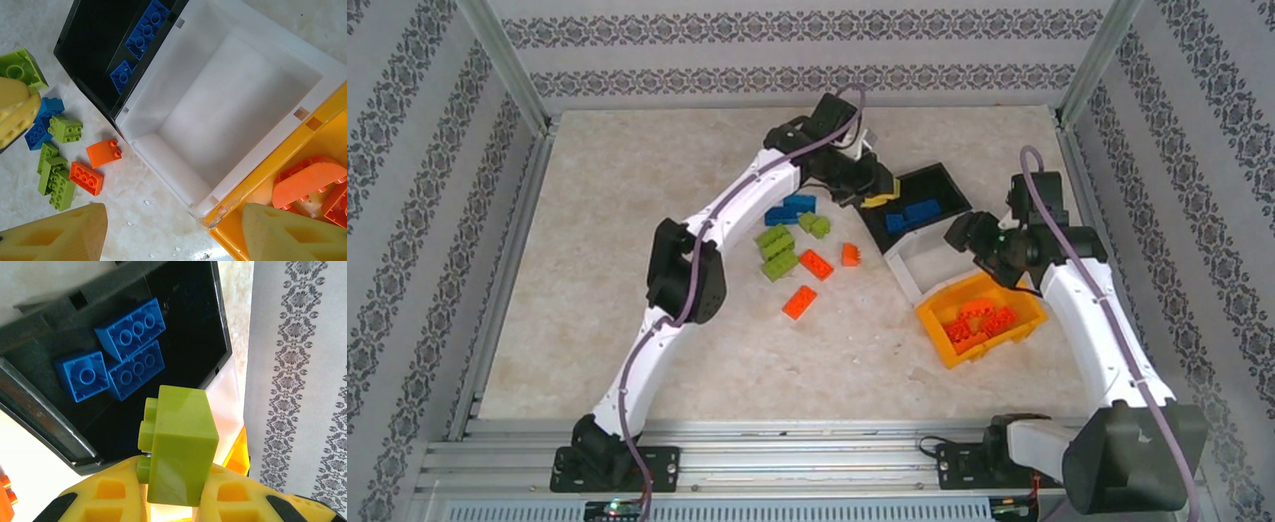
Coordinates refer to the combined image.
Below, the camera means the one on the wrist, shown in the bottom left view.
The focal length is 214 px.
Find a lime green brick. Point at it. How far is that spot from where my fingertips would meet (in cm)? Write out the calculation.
Where the fingertips would meet: at (171, 471), depth ~ 9.4 cm
Lime green brick: at (182, 446), depth ~ 6.4 cm
Ahead = object depth - fingertip depth = 6.4 - 9.4 = -3.0 cm
Right of the fingertips ~ 0.3 cm
Down from the fingertips ~ -1.8 cm
Straight-line distance = sqrt(ahead**2 + right**2 + down**2) = sqrt((-3.0)**2 + 0.3**2 + (-1.8)**2) = 3.5 cm
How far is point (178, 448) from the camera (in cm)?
6.4
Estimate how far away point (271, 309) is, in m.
0.462
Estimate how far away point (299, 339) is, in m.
0.449
